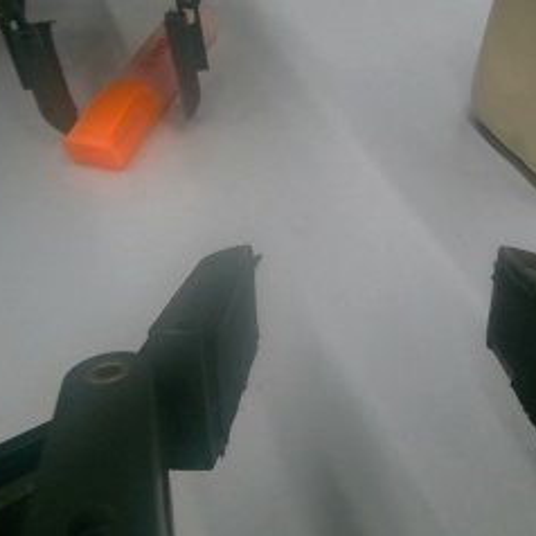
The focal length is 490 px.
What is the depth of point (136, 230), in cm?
17.8
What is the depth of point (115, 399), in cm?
6.3
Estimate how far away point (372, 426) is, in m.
0.137
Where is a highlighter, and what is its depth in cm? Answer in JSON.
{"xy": [118, 118], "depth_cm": 19.9}
